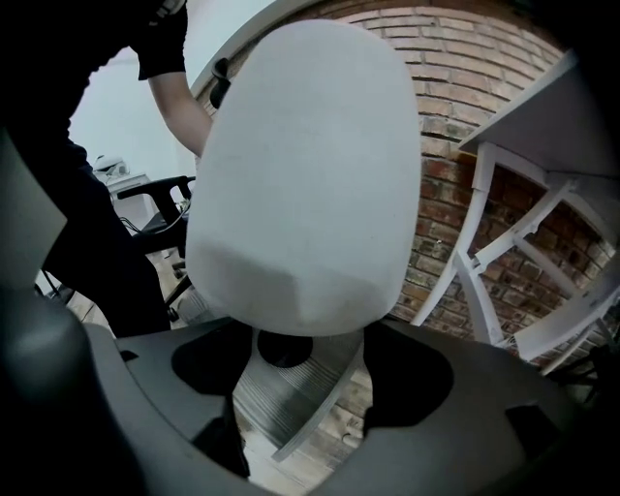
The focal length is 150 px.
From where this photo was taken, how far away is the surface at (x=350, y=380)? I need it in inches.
6.2 in.
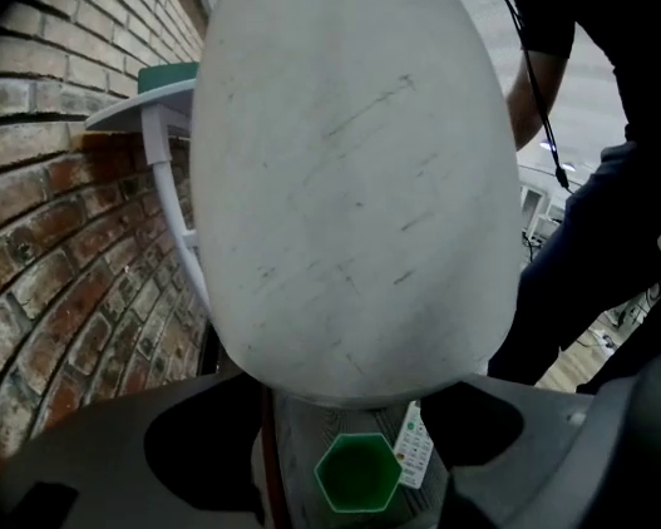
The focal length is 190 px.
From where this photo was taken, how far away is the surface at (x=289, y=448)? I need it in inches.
6.8 in.
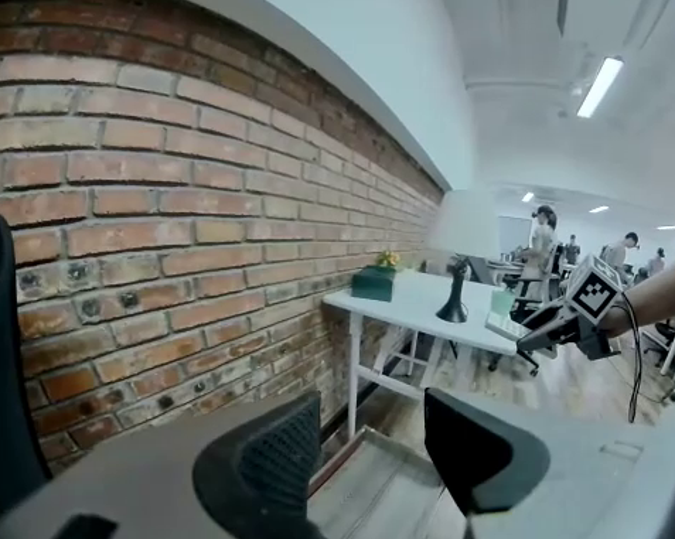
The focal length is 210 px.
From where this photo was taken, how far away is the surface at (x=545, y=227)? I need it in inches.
68.7 in.
